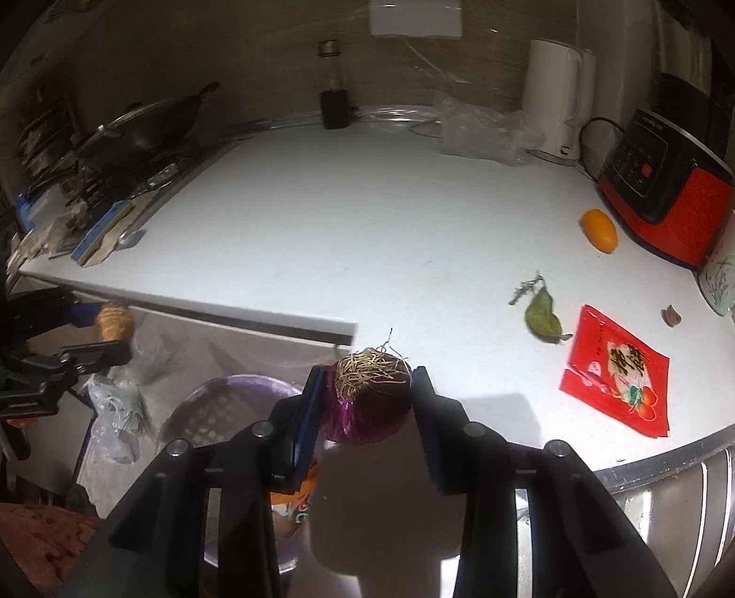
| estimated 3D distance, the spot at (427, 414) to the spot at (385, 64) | 691 mm. |
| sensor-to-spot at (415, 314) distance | 221 mm. |
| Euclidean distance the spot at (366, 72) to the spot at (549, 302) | 622 mm. |
